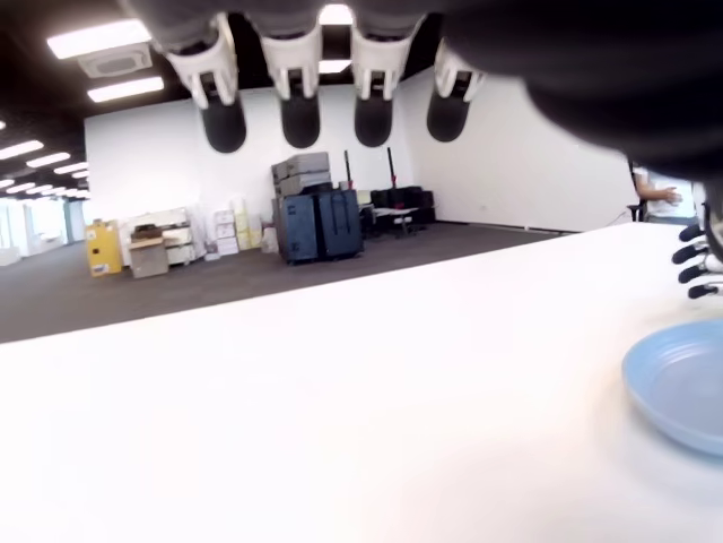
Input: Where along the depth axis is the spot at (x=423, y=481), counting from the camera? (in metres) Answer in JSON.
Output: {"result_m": 0.216}
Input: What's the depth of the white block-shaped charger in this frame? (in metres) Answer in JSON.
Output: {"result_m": null}
